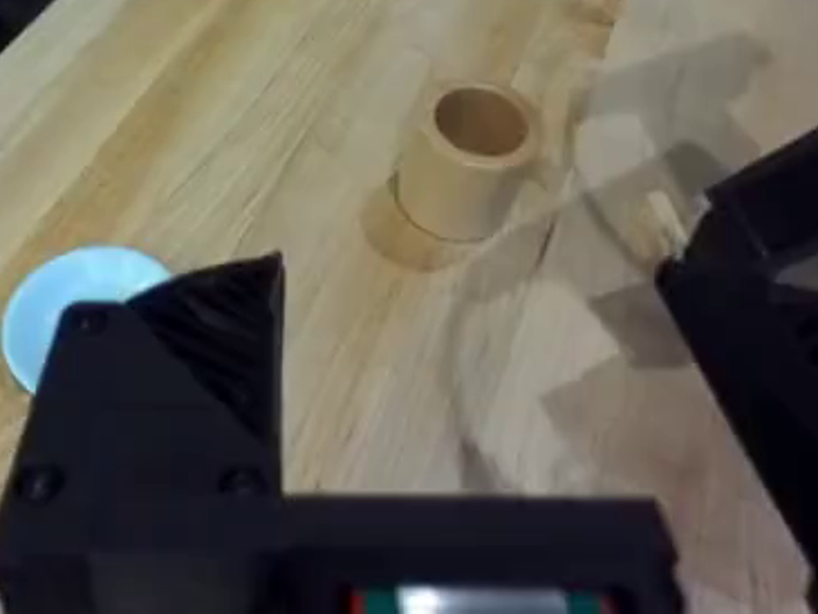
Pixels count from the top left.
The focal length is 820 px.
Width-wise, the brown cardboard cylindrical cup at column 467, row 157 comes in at 0.055 metres.
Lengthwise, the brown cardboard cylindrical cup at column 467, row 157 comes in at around 0.078 metres.
